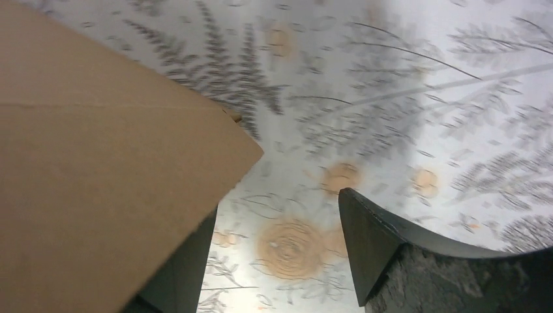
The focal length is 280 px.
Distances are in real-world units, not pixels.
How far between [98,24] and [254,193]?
0.425 feet

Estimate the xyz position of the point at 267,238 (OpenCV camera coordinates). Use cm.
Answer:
(-0.7, 5.0, 17.7)

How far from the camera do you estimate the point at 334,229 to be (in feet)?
0.556

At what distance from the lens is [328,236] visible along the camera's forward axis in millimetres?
171

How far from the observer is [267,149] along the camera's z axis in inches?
6.36

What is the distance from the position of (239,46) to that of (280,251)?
4.85 inches

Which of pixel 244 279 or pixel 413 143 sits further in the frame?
pixel 244 279

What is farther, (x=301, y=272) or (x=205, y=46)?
(x=301, y=272)

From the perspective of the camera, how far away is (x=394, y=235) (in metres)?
0.083

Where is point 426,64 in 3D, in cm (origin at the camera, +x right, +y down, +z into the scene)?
(7.3, -4.7, 13.9)

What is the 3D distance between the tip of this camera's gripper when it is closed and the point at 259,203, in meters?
0.026

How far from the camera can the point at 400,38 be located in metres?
0.137

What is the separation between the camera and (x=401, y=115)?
0.482 ft

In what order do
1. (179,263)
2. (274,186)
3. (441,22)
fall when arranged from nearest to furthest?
(179,263), (441,22), (274,186)

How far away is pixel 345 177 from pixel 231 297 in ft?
0.380

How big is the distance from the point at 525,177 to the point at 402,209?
0.064 metres

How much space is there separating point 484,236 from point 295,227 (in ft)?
0.352

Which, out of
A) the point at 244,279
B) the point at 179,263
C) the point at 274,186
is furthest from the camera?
the point at 244,279

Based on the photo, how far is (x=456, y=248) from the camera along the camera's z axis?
70 millimetres

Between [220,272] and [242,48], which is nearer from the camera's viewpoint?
[242,48]

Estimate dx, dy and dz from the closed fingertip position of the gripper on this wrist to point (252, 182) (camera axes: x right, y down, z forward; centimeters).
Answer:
(-1.5, -0.5, 1.9)

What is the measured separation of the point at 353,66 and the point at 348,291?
13.7cm

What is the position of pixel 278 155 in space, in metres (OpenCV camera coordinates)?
(0.000, -0.002, 0.162)

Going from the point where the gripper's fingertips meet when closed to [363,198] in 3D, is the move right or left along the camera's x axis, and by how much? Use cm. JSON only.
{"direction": "right", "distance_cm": 3.8}

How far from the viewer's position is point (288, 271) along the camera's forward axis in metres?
0.182

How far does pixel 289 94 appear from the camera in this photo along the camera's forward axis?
152 millimetres

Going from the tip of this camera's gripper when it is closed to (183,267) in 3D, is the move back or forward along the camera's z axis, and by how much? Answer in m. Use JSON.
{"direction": "back", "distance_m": 0.050}
